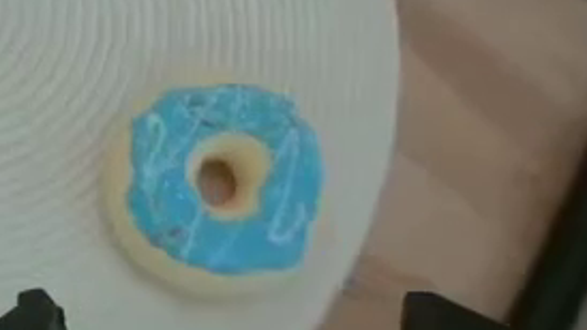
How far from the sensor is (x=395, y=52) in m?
0.323

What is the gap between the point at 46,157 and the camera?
0.251m

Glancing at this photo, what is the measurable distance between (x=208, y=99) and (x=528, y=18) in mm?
182

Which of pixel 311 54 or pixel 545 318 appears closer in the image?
pixel 311 54

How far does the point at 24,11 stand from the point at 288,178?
0.118 m

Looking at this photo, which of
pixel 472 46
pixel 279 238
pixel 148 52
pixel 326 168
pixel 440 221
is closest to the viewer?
pixel 279 238

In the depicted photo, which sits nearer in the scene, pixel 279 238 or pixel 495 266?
pixel 279 238

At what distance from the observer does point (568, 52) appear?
14.39 inches

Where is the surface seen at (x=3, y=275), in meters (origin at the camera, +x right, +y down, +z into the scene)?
(-0.104, 0.040, 0.238)

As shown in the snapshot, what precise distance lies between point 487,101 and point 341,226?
0.096 meters

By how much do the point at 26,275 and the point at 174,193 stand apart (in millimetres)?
63

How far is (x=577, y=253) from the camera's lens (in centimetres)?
34.3

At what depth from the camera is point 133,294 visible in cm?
25.7

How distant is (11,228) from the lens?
24.2 cm

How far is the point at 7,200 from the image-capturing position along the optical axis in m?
0.242

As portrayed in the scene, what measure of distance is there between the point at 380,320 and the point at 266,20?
134 mm

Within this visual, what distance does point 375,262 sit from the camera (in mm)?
304

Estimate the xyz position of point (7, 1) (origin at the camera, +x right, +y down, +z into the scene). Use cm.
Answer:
(-10.8, -6.2, 25.3)

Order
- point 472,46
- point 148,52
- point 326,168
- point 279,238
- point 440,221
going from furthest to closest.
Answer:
point 472,46 → point 440,221 → point 326,168 → point 148,52 → point 279,238

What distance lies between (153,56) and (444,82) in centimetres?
13.5

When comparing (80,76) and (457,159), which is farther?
(457,159)

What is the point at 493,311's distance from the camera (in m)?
0.326

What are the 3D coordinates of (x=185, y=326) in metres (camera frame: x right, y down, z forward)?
(-0.042, 0.062, 0.264)
